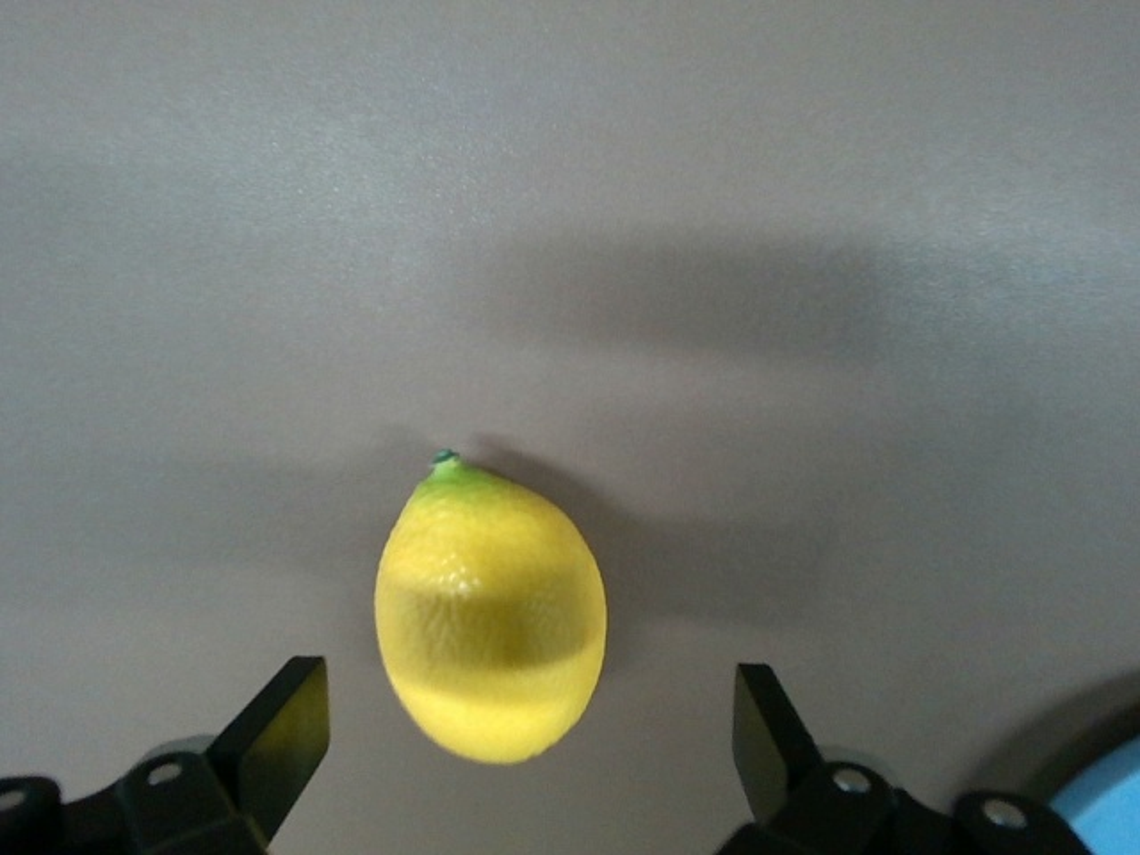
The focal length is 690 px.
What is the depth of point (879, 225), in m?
0.201
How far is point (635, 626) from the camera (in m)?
0.236
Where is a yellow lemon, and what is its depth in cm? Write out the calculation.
Position in the image: (488, 579)
Opposite edges: (430, 736), (547, 502)
Apparent span = √((547 - 430)² + (736 - 502)²) = 262 px
Physical span ≈ 7.0 cm
Depth = focal length · physical span / apparent span = 690 · 7.0 / 262 = 18.4 cm
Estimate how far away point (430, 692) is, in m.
0.177
